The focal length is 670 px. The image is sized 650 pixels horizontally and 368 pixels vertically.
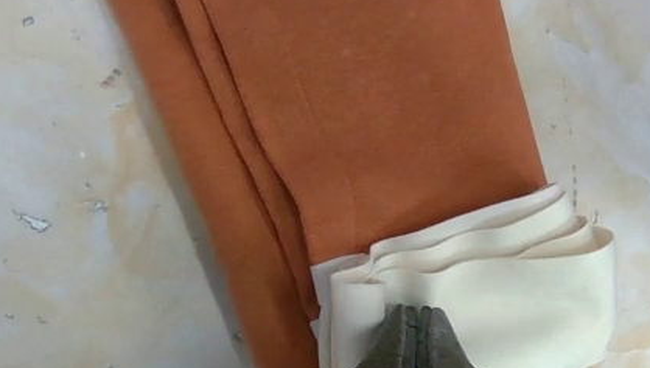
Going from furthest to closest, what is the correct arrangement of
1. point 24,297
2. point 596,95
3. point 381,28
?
point 596,95 > point 381,28 > point 24,297

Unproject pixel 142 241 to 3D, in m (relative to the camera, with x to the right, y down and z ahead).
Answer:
(-0.037, 0.012, 0.145)

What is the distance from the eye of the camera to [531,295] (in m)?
0.146

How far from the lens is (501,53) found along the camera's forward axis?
0.537ft

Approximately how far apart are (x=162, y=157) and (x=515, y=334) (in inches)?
3.41

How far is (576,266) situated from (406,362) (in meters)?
0.058

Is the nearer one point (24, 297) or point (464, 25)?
point (24, 297)

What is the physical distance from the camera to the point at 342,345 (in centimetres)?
13.5

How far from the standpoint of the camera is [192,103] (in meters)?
0.148

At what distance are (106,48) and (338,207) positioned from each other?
5.8 centimetres

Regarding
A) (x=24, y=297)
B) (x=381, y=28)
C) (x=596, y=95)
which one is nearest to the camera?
(x=24, y=297)

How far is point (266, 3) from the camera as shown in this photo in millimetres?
152

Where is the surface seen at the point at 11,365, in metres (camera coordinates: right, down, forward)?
(-0.059, 0.035, 0.133)

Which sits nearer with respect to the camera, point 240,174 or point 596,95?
point 240,174

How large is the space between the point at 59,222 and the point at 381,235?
65 mm

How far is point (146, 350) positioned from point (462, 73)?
94 millimetres

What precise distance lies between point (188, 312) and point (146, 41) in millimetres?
57

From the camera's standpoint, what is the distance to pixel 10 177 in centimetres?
13.9

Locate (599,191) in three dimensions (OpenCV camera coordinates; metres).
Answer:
(0.078, 0.002, 0.184)

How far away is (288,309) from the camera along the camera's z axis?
5.75 inches

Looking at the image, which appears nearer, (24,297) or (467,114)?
(24,297)

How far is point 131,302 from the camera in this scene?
142mm

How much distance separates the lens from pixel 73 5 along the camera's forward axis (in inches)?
5.83
